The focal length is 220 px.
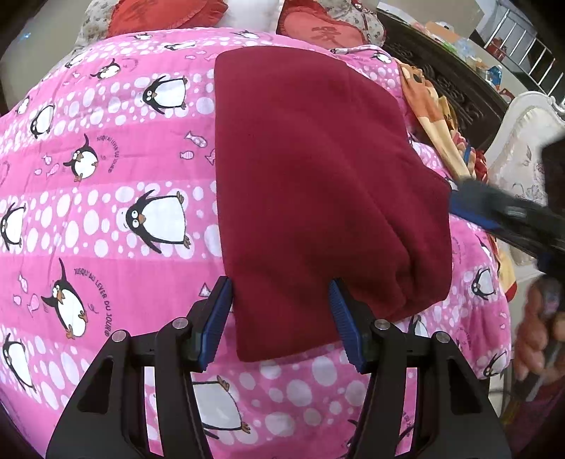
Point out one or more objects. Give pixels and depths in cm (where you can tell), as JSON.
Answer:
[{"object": "pink penguin blanket", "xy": [105, 197], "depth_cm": 14.1}, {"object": "dark carved headboard", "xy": [441, 81]}, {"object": "white chair", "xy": [522, 148]}, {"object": "orange patterned cloth", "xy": [434, 117], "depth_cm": 33.0}, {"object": "dark red garment", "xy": [311, 184], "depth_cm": 12.4}]

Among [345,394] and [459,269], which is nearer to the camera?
[345,394]

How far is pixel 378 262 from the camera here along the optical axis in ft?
0.40

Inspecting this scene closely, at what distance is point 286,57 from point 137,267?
0.709ft

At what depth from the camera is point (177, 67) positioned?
0.580 feet

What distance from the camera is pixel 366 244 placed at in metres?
0.12

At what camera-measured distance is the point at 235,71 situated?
0.15m

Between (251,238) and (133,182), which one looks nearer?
(251,238)

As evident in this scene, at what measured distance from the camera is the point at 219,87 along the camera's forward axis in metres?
0.15

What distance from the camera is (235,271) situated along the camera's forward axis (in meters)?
0.12

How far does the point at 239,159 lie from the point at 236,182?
0.052 feet

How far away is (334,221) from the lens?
0.12 m

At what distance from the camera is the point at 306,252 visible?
122 millimetres

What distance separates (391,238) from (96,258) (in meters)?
0.21

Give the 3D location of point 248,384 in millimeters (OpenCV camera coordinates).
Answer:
(-20, 98, 114)

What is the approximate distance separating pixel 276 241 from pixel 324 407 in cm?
12.5

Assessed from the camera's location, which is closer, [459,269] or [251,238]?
[251,238]

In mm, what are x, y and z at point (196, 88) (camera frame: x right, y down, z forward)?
(-88, -151, 181)
